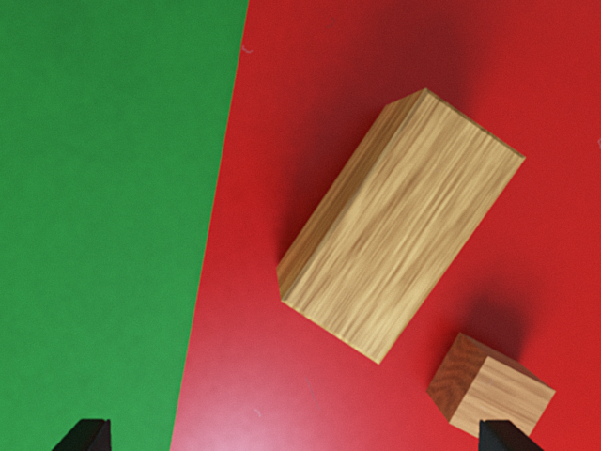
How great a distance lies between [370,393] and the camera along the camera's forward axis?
0.830ft

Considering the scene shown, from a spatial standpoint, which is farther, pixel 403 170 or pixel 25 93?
pixel 25 93

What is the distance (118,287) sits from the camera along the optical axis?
24.0 cm

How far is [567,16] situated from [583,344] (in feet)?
0.467

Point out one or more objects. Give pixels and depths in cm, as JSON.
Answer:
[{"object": "cube", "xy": [486, 388], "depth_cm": 22.4}, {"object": "block", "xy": [394, 221], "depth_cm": 18.4}]

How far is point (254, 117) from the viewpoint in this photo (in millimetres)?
235

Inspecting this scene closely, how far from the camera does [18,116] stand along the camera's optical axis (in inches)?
9.00

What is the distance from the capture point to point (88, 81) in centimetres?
22.9

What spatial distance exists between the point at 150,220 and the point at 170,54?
71 millimetres

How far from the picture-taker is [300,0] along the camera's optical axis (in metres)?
0.231

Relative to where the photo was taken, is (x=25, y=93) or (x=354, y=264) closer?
(x=354, y=264)

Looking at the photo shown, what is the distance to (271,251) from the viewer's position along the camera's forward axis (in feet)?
0.795

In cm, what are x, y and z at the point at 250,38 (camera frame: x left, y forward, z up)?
(2.1, 23.1, 7.9)

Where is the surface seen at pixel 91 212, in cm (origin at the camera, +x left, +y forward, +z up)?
(9.1, 23.6, 0.6)

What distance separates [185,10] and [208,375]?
15.8cm

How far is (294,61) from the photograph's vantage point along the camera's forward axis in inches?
9.21

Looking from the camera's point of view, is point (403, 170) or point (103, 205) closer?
point (403, 170)

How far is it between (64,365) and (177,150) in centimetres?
10.9
